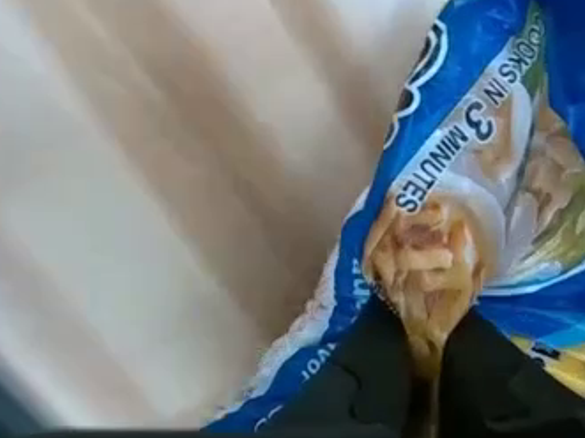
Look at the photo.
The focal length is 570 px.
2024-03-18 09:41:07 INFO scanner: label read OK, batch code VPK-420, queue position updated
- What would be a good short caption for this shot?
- Gripper meets a blue food packet
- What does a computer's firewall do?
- A firewall monitors network traffic and blocks connections that its rules don't allow.
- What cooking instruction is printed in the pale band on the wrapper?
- The pale band reads "COOKS IN 3 MINUTES".
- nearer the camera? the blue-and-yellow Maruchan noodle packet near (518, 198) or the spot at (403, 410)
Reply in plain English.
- The spot at (403, 410) is the nearer one.
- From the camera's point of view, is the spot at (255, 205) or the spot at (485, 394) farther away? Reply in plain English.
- The farther one is the spot at (255, 205).
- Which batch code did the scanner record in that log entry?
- The scanner recorded batch code VPK-420.
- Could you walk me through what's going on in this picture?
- A dark two-fingered gripper reaches in from the bottom edge, right up against a shiny blue food packet with pictures of food on it. The packet fills the right side of the view, and the rest is a pale surface crossed by soft, brownish shadows.
